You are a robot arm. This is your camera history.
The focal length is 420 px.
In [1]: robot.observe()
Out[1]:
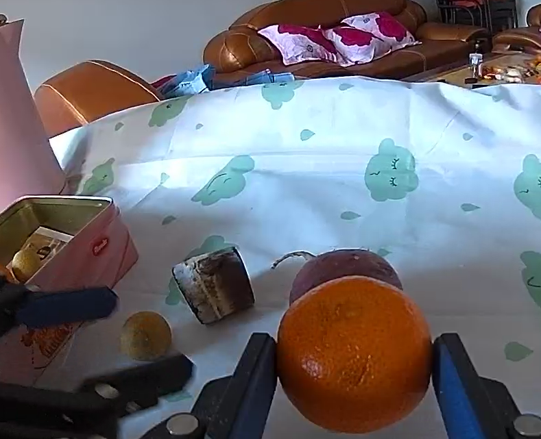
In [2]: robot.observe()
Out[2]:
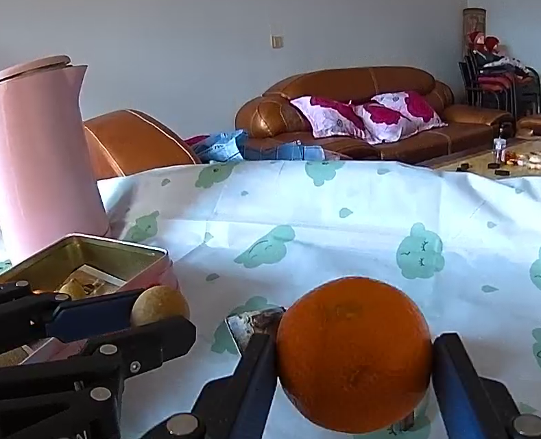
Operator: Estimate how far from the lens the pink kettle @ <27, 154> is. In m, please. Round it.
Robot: Roughly 0.4 m.
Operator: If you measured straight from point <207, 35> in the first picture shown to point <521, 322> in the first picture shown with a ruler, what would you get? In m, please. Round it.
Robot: Roughly 2.9 m.
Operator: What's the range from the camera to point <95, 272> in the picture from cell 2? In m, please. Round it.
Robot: Roughly 0.4 m.
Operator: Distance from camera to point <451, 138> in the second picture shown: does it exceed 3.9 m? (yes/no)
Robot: No.
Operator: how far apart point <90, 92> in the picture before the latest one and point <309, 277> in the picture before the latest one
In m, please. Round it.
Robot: Roughly 1.4 m.
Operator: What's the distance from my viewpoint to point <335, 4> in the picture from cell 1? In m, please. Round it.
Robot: Roughly 2.9 m.
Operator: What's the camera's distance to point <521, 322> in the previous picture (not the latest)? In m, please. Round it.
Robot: Roughly 0.2 m.
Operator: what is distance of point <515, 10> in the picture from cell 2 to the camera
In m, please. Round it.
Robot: Roughly 3.4 m.
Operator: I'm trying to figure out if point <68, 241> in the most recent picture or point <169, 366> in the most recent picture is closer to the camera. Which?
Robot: Point <169, 366> in the most recent picture.
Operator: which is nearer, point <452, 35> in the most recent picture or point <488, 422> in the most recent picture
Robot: Point <488, 422> in the most recent picture.
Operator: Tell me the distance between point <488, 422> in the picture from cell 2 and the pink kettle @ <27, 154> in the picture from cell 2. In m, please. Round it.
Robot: Roughly 0.5 m.
